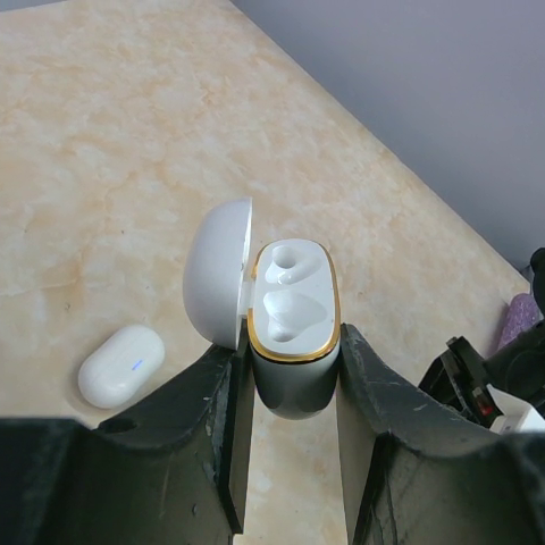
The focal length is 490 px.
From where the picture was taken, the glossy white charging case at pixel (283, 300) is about 4.8 in away.
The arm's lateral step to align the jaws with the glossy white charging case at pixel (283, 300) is 0.1 in left.
